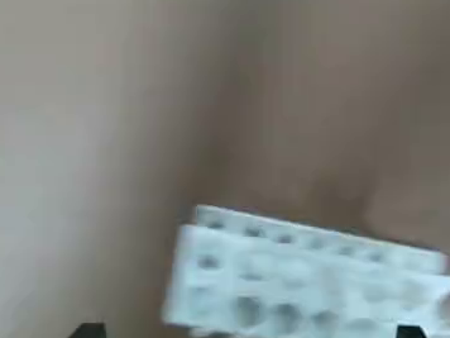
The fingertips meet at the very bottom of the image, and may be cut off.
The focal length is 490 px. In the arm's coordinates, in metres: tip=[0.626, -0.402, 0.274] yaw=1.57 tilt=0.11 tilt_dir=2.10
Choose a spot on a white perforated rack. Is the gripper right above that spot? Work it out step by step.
White perforated rack: pixel (279, 293)
Where the gripper would land: (245, 208)
Error right in the image: about 0.022 m
Error up in the image: about -0.045 m
Image right, in the arm's axes = (cos(yaw), sin(yaw)) = (cos(1.57), sin(1.57)) = (0.001, 1.000)
Image up, in the arm's axes = (-sin(yaw), cos(yaw)) = (-1.000, 0.001)
Move = error right * image right + error up * image up = 0.022 * (0.001, 1.000) + (-0.045) * (-1.000, 0.001) = (0.045, 0.022) m
New position = tip + move = (0.626, -0.402) + (0.045, 0.022) = (0.671, -0.380) m
Distance to move = sqrt(0.045^2 + 0.022^2) = 0.050 m
Lined up (within 0.02 m)? 0.050 >= 0.02, so no
